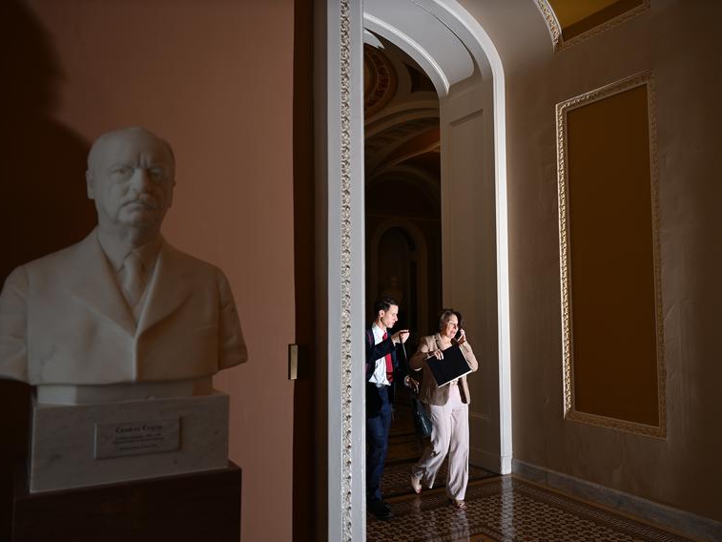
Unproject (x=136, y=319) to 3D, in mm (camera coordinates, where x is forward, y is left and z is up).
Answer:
(1641, 612, -132)

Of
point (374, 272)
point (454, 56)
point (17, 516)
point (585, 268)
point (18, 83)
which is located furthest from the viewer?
point (374, 272)

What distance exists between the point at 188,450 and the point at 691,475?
12.0 feet

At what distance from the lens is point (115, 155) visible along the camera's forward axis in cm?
160

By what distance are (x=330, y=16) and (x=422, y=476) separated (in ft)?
12.9

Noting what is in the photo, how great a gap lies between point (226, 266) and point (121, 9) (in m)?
1.02

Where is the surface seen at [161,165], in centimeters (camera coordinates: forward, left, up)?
(165, 55, 29)

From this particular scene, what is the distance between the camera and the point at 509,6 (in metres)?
5.11

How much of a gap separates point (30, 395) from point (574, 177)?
14.1 ft

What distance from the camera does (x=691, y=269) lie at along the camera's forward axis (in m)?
4.10

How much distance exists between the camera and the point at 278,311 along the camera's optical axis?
248cm

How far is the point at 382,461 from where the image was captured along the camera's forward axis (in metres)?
4.38

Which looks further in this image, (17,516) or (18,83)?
(18,83)

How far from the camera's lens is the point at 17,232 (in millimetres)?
2014

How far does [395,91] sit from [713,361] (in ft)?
18.8

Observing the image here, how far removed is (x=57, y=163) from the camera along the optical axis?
6.82 ft

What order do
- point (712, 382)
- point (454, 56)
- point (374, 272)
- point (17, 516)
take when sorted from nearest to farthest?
point (17, 516) < point (712, 382) < point (454, 56) < point (374, 272)

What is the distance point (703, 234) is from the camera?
4.02 m

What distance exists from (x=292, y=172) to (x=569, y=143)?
3.24 meters

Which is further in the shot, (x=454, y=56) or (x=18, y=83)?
(x=454, y=56)

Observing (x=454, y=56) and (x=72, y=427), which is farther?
(x=454, y=56)

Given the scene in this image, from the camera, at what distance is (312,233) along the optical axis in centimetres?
260

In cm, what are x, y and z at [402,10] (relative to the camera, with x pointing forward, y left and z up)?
(524, -36, 226)
